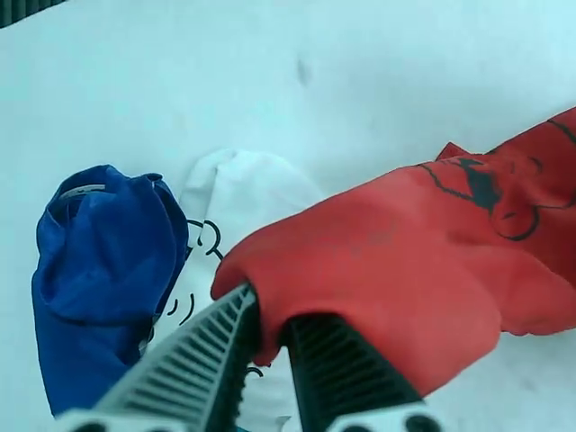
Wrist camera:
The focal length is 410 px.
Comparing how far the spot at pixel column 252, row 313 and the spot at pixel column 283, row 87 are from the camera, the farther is the spot at pixel column 283, row 87.
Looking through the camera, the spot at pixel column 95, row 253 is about 31.4 centimetres away.
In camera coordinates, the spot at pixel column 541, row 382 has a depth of 26.1 centimetres.
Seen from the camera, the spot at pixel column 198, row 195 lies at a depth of 31.0 centimetres.
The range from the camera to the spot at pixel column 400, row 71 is 31.2 centimetres.
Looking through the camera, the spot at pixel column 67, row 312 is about 29.3 centimetres away.
